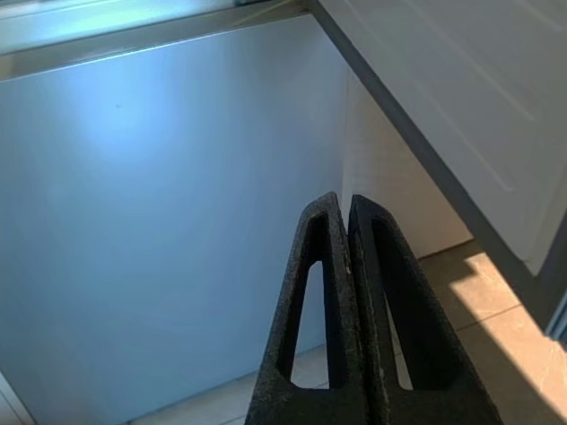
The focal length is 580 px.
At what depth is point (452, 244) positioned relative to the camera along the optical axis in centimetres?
142.9

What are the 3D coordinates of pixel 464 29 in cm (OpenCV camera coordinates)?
(12.8, -12.9, 41.7)

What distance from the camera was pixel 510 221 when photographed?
1.317ft

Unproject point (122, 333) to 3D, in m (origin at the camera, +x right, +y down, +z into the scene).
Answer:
(-0.279, 0.212, 1.018)

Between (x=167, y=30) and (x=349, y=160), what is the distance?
1.279ft

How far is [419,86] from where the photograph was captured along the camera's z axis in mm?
496

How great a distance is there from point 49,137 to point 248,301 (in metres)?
0.503

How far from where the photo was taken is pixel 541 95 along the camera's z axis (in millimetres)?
348

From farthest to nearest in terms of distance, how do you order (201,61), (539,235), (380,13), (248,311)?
(248,311)
(201,61)
(380,13)
(539,235)

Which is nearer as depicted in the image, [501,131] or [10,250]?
[501,131]

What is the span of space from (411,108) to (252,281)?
619 mm

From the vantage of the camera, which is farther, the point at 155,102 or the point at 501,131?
the point at 155,102

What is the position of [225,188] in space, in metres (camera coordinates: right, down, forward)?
(-0.088, -0.035, 0.903)

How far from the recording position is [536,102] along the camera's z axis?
1.164ft

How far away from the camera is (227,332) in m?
1.138

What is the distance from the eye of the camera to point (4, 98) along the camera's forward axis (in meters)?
0.681

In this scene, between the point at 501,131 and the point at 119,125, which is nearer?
the point at 501,131

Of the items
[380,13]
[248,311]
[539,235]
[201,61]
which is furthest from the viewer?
[248,311]

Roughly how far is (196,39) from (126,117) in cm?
13.3

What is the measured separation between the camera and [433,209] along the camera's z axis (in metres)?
1.302

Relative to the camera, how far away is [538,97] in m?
0.351

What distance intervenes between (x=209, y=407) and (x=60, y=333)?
411mm

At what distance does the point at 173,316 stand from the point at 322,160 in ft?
1.257
